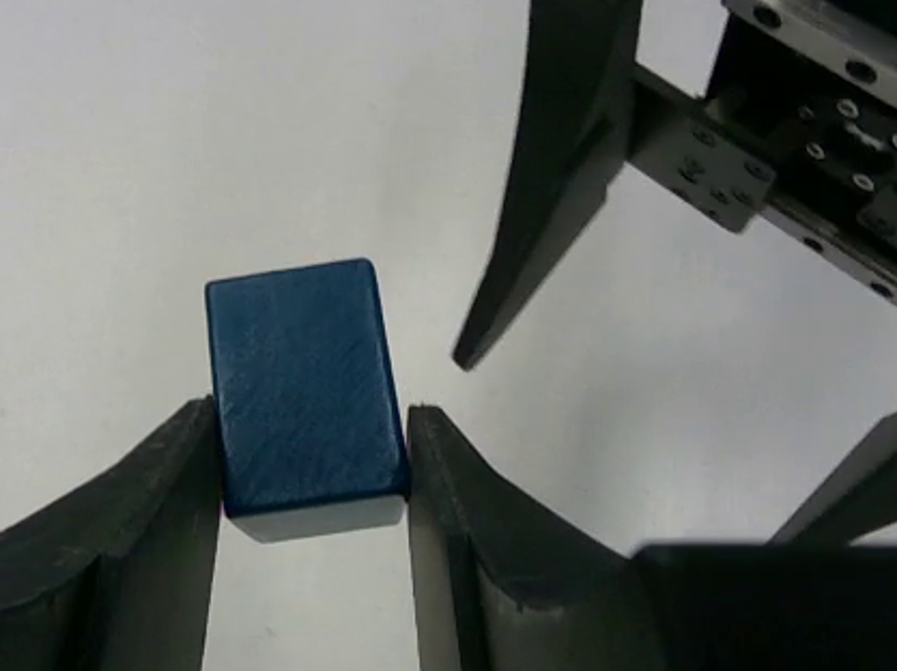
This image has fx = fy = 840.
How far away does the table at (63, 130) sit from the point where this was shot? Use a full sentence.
The photo places the table at (63, 130) at a depth of 21.4 inches.
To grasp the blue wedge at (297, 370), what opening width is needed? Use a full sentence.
The real-world width of the blue wedge at (297, 370) is close to 1.2 inches.
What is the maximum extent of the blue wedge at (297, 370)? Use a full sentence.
Tip to tip, the blue wedge at (297, 370) measures about 1.9 inches.
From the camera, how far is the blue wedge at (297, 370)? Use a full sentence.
Relative to the camera, the blue wedge at (297, 370) sits at a depth of 5.6 inches.
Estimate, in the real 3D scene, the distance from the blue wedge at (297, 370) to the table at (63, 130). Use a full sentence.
distance from the blue wedge at (297, 370) to the table at (63, 130) is roughly 18.1 inches
